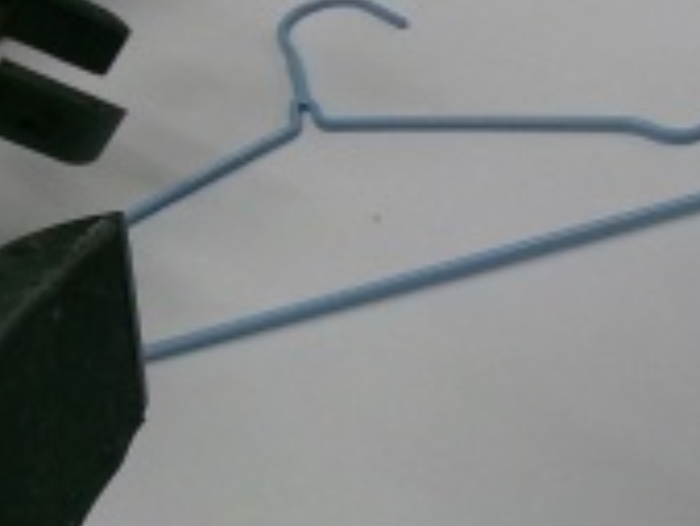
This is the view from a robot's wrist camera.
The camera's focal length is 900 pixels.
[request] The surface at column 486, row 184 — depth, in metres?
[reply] The surface at column 486, row 184 sits about 0.321 m away.
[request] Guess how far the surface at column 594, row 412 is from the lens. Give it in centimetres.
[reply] The depth is 24.7 cm.
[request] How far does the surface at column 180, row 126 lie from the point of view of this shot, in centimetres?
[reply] Looks like 38.9 cm.
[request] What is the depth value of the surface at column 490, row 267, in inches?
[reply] Somewhere near 11.5 in.
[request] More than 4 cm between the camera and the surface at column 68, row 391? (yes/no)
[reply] Yes
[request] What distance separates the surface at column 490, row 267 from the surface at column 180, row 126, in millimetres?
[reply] roughly 162 mm
